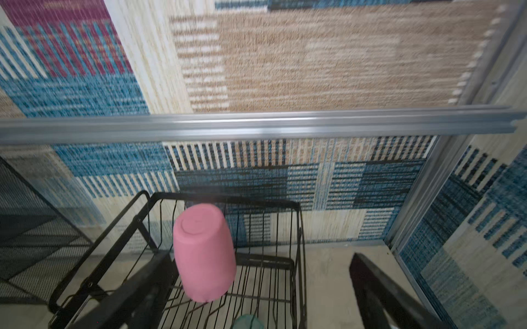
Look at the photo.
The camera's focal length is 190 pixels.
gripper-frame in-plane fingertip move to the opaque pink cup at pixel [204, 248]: 7 centimetres left, then 9 centimetres down
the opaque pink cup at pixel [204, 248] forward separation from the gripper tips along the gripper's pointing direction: 9 centimetres
